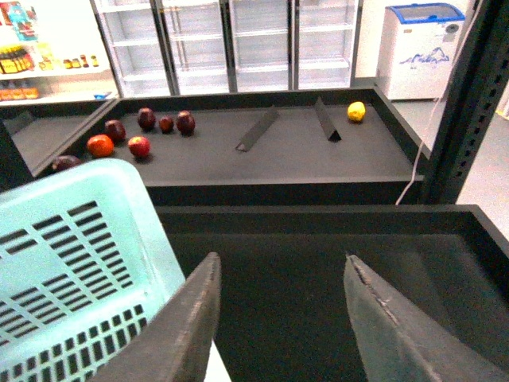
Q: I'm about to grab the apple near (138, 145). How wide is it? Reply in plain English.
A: The estimated width of the apple near (138, 145) is 72 mm.
